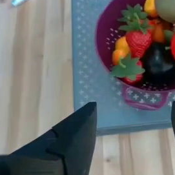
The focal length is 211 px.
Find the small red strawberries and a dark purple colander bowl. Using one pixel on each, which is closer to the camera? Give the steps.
Small red strawberries: pixel (137, 43), depth ~ 23.9 cm
Dark purple colander bowl: pixel (107, 29), depth ~ 29.0 cm
Comparison: 23.9 < 29.0
Answer: small red strawberries
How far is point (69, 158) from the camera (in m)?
0.06
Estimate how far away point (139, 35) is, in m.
0.24
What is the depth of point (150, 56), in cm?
25.4
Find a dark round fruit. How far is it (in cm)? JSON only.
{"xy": [159, 63], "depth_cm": 25.2}
